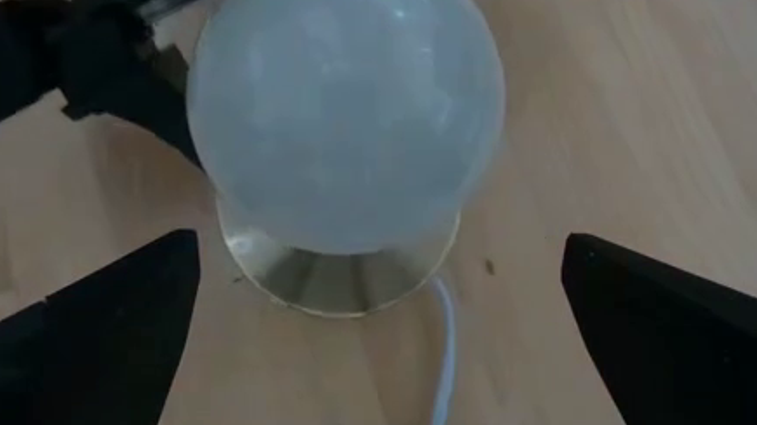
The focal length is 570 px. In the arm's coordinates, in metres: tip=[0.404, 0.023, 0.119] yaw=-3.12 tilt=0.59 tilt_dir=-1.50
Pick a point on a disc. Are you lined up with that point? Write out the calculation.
Disc: pixel (334, 286)
Spot straight below the gripper: (382, 248)
Gap right in the image ≈ -0.011 m
Gap up in the image ≈ -0.008 m
Image right, in the arm's axes = (cos(yaw), sin(yaw)) = (cos(-3.12), sin(-3.12)) = (-1.000, -0.022)
Image up, in the arm's axes = (-sin(yaw), cos(yaw)) = (0.022, -1.000)
Move = gap right × image right + gap up × image up = -0.011 × (-1.000, -0.022) + (-0.008) × (0.022, -1.000) = (0.011, 0.008) m
Goal = tip + move = (0.404, 0.023) + (0.011, 0.008) = (0.415, 0.031) m
Length of the move = √(0.011² + 0.008²) = 0.014 m
Lined up (within 0.02 m)? 0.014 < 0.02, so yes
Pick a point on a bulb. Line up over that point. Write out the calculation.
Bulb: pixel (347, 86)
Spot straight below the gripper: (382, 248)
Gap right in the image ≈ -0.006 m
Gap up in the image ≈ 0.027 m
Image right, in the arm's axes = (cos(yaw), sin(yaw)) = (cos(-3.12), sin(-3.12)) = (-1.000, -0.022)
Image up, in the arm's axes = (-sin(yaw), cos(yaw)) = (0.022, -1.000)
Move = gap right × image right + gap up × image up = -0.006 × (-1.000, -0.022) + 0.027 × (0.022, -1.000) = (0.007, -0.027) m
Goal = tip + move = (0.404, 0.023) + (0.007, -0.027) = (0.411, -0.004) m
Length of the move = √(0.007² + (-0.027)²) = 0.028 m
Lined up before moving (within 0.02 m)? 0.028 ≥ 0.02, so no
